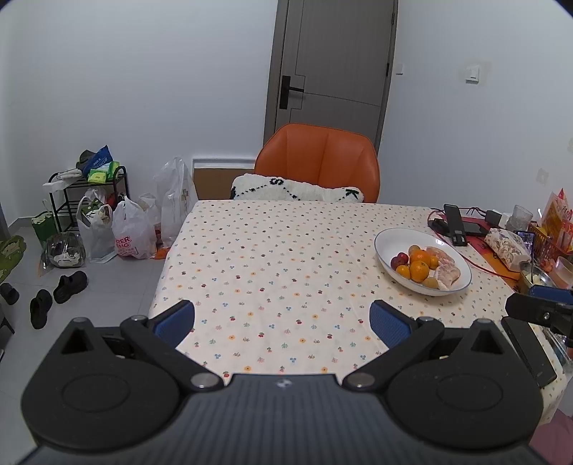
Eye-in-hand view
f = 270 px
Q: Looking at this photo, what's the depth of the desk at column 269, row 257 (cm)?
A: About 47.6cm.
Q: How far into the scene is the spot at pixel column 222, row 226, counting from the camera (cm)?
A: About 55.6cm.
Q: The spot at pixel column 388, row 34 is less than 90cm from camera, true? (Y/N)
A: N.
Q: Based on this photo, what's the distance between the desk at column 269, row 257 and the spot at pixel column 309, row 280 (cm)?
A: About 8.9cm.
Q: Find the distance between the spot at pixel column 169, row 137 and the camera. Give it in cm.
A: About 163.6cm.
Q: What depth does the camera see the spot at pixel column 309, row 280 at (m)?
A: About 0.431m.
